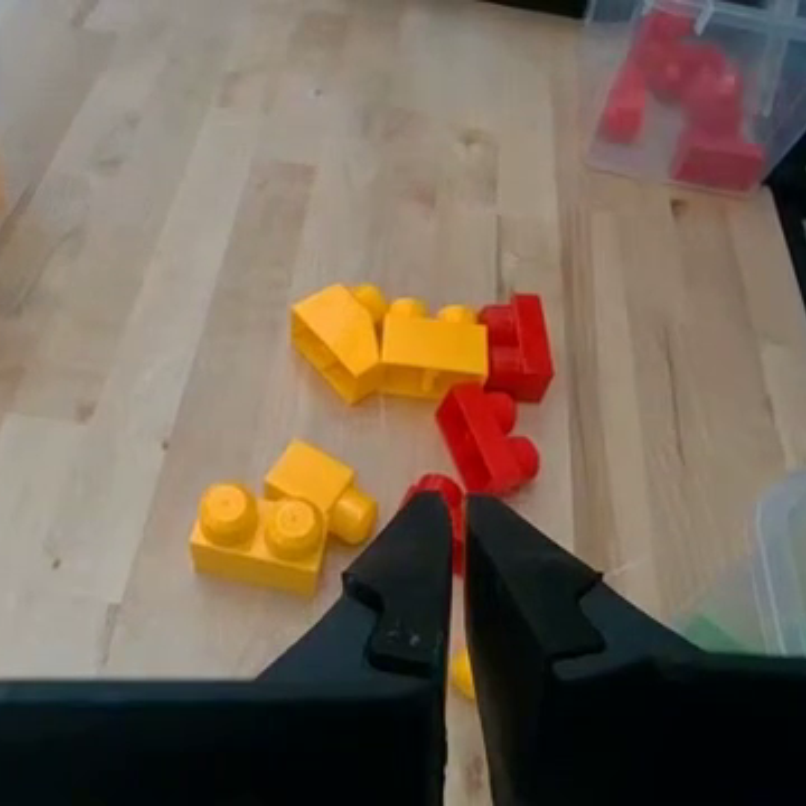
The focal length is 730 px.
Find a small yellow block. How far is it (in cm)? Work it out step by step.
Pixel: (435, 348)
Endpoints: (383, 348), (486, 348)
Span in pixels = 486 - 383 = 103 px
True span: about 6.3 cm
Depth = focal length * true span / span in pixels = 730 * 6.3 / 103 = 44.7 cm
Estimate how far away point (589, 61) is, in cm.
62.5
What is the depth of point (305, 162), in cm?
55.5
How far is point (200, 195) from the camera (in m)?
0.523
